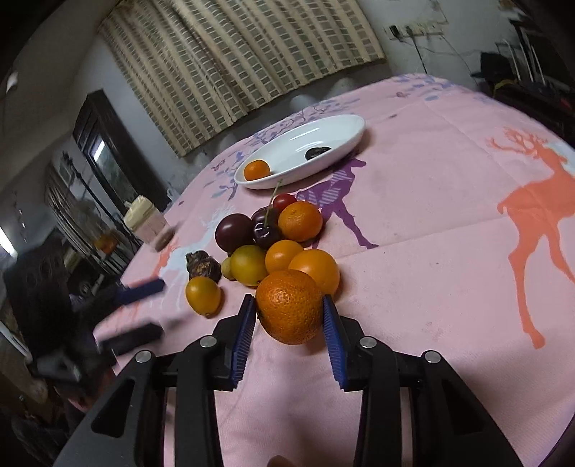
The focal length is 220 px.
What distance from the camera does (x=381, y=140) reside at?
0.29 metres

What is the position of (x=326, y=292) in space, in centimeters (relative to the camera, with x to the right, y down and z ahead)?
(2.5, 3.1, 14.2)

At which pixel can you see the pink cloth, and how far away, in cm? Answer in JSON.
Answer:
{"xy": [449, 287], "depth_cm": 11.0}

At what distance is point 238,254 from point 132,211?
368mm

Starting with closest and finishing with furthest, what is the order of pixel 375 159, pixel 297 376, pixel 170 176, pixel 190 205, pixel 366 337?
pixel 366 337 < pixel 297 376 < pixel 375 159 < pixel 190 205 < pixel 170 176

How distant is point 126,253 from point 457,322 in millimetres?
3109

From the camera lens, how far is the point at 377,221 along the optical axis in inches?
7.41

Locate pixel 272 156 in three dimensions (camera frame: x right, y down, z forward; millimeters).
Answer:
(-35, -193, 454)

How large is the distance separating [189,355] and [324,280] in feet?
0.32

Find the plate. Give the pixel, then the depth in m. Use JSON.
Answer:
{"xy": [334, 129], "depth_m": 0.394}

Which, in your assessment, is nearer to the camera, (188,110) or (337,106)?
(337,106)

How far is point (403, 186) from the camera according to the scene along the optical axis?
0.656ft

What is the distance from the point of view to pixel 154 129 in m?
1.26

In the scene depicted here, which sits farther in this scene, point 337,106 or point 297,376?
point 337,106

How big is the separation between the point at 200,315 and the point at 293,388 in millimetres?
140

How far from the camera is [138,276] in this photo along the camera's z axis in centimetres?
41.0

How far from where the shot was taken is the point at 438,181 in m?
0.18

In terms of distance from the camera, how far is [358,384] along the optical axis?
0.207ft

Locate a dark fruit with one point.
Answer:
[316, 152]

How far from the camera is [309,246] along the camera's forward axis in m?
0.21
